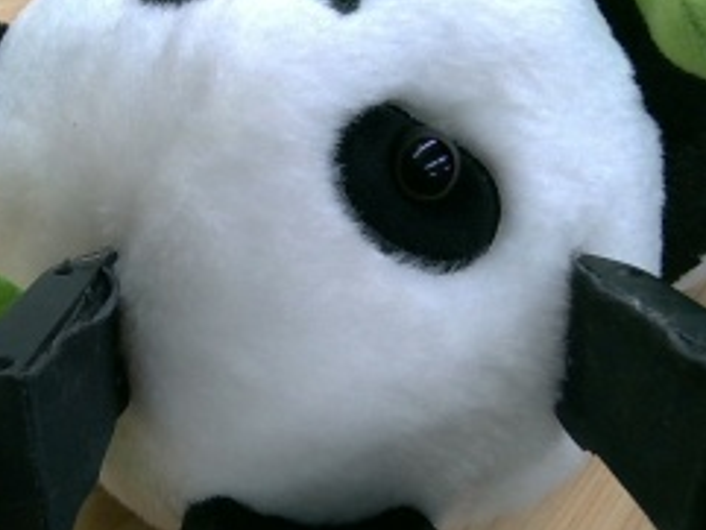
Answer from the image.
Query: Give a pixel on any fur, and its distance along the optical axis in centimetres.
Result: <341, 373>, 9 cm
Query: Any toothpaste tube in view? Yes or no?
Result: No
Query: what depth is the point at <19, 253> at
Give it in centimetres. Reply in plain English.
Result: From where the picture was taken, the point at <19, 253> is about 11 cm away.
